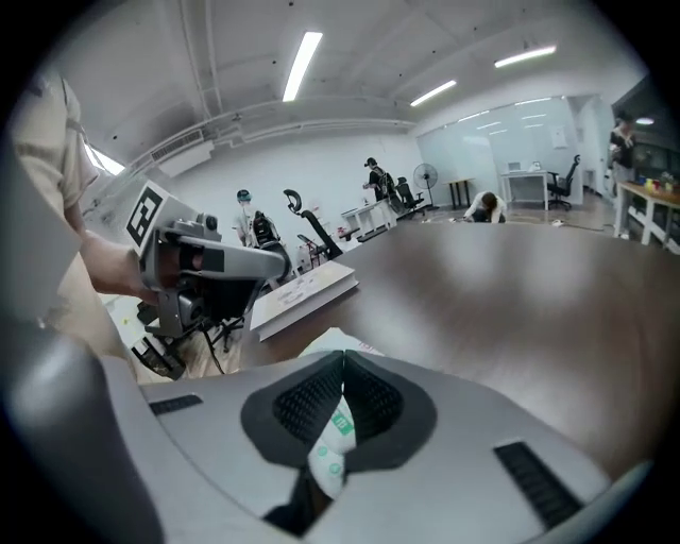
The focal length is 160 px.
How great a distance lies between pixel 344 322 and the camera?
29.1cm

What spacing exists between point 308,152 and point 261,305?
380.9 centimetres

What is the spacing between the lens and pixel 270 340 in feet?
1.014

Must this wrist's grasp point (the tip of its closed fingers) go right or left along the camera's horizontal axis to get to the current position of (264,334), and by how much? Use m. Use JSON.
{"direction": "left", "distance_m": 0.169}

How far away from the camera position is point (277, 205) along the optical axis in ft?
9.701

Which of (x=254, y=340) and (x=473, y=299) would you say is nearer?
(x=473, y=299)

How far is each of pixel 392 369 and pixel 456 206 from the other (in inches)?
203.16

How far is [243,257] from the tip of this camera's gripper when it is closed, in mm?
105

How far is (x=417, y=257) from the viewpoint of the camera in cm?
41.4

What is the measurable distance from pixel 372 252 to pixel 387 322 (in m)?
0.355

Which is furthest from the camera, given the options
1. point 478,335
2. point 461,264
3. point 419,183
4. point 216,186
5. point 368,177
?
point 419,183

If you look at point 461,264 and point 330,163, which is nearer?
point 461,264

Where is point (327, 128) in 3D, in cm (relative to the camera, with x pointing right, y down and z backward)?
(-36.4, -307.6, -272.6)

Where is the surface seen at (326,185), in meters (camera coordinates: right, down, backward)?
(-0.405, -1.947, -3.319)

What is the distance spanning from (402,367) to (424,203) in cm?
564.3

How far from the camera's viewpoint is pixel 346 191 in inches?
139.77

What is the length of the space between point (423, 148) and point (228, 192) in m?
5.350

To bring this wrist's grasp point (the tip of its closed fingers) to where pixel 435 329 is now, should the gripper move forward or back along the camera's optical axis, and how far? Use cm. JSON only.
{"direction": "forward", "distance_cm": 9.7}

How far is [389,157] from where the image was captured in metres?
3.862

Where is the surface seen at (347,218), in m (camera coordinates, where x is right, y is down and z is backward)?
(0.074, -1.276, -3.672)

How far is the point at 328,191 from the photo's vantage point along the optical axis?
11.027 ft

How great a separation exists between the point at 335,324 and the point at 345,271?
0.483 feet

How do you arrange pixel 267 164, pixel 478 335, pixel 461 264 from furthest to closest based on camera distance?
pixel 267 164
pixel 461 264
pixel 478 335

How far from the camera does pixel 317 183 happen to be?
321.6 cm

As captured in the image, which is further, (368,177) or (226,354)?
(368,177)

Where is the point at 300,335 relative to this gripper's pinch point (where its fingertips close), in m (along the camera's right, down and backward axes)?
(-0.081, 0.071, -0.192)

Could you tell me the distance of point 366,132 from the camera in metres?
3.443
